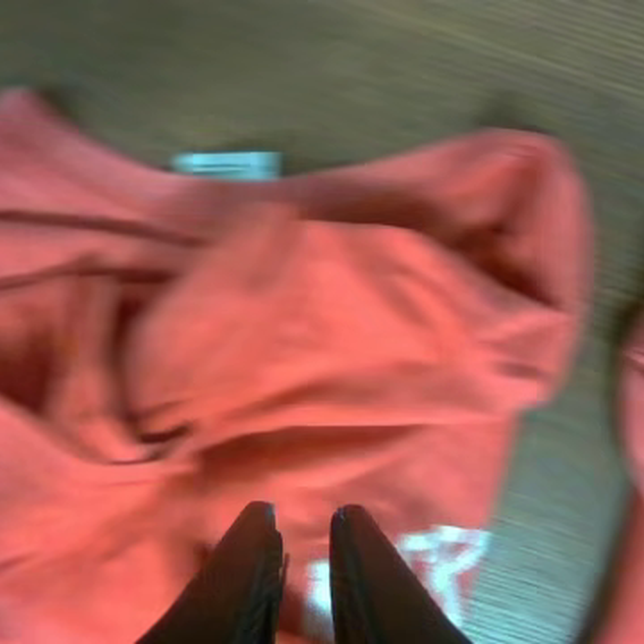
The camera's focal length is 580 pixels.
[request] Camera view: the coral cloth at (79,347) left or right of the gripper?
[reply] Left!
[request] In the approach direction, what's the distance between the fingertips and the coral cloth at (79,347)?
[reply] Around 3.6 inches forward.
